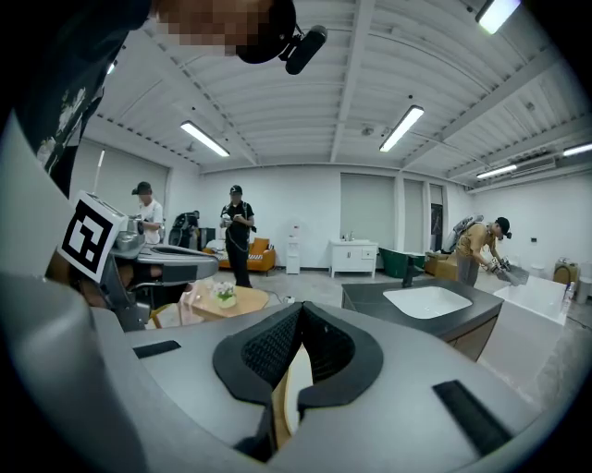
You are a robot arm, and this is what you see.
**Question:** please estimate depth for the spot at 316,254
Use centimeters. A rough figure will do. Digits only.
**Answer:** 333

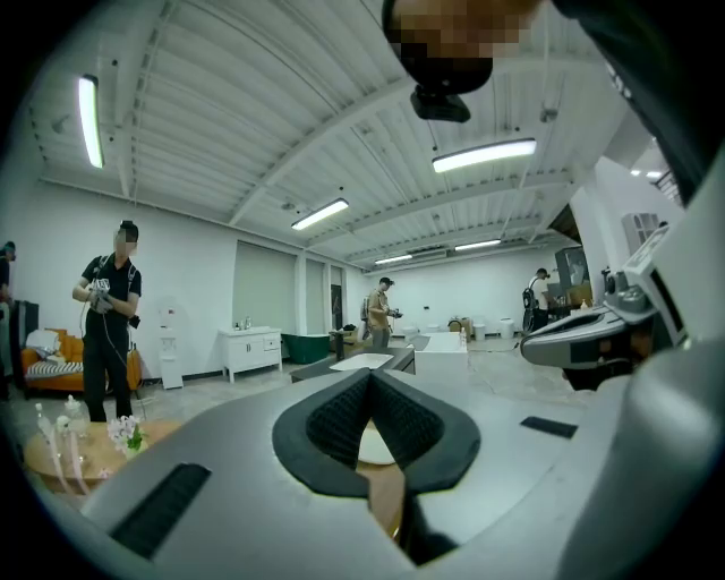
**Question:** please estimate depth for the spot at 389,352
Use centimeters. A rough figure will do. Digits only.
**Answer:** 124

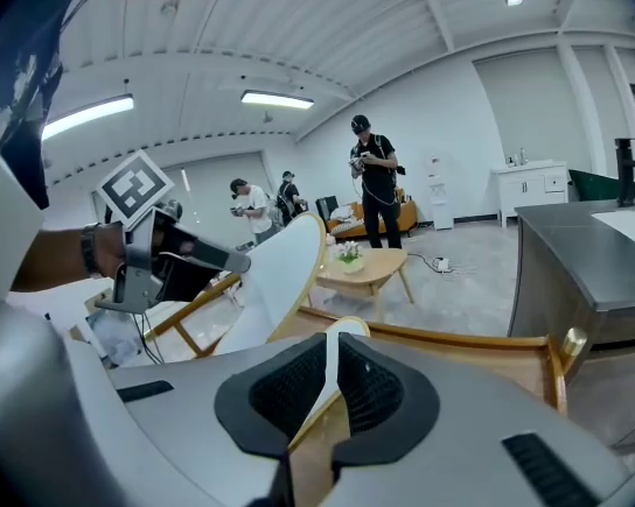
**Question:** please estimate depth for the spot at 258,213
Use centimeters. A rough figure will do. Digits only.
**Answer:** 214

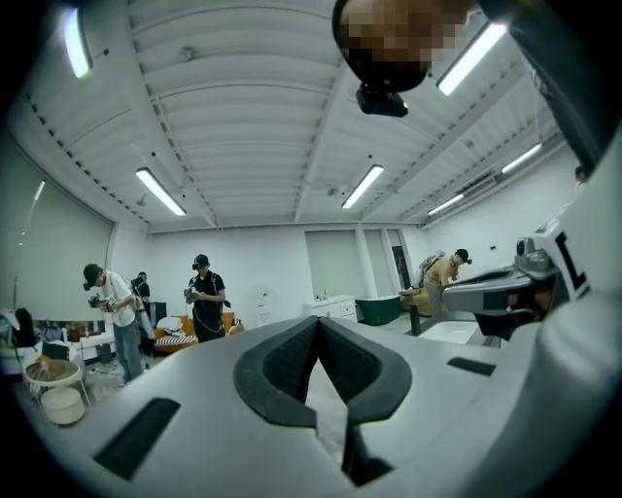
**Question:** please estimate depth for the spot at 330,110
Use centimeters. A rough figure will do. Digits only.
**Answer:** 110

